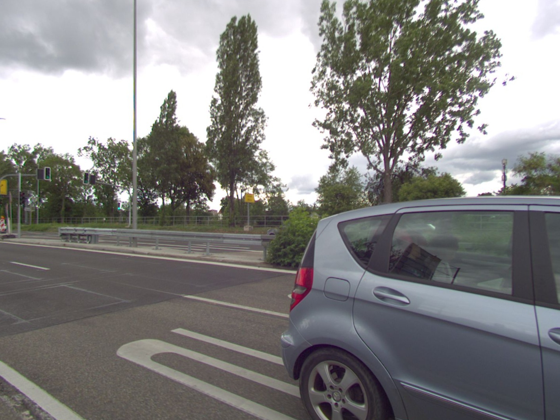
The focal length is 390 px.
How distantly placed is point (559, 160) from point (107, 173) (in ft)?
200

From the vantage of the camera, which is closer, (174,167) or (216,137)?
(216,137)

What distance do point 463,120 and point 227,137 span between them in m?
19.7

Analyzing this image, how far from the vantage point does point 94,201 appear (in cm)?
7139

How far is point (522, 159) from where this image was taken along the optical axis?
97.4ft

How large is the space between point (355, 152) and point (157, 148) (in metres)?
22.4

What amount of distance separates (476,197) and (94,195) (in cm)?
7737

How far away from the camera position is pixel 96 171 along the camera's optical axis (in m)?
64.0

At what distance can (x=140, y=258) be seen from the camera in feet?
44.9

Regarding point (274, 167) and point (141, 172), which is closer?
point (274, 167)

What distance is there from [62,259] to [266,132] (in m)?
27.0

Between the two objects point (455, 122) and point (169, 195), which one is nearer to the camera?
point (455, 122)

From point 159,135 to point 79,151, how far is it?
25758mm

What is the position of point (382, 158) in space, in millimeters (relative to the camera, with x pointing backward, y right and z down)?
(-32858, 8370, -4153)

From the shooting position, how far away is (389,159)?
1344 inches

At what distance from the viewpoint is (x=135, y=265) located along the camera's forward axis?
459 inches

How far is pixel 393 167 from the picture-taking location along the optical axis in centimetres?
3759

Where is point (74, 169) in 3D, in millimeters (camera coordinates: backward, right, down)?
(-73682, -39753, -7588)

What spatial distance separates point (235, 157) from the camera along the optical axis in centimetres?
3710

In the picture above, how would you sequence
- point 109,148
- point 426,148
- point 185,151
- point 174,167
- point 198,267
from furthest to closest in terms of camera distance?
point 109,148 > point 185,151 > point 174,167 > point 426,148 > point 198,267

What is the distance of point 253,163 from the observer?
1566 inches

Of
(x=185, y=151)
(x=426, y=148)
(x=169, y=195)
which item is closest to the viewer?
(x=426, y=148)

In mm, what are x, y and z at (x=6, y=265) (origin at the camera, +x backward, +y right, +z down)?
(-11997, -8724, 1726)
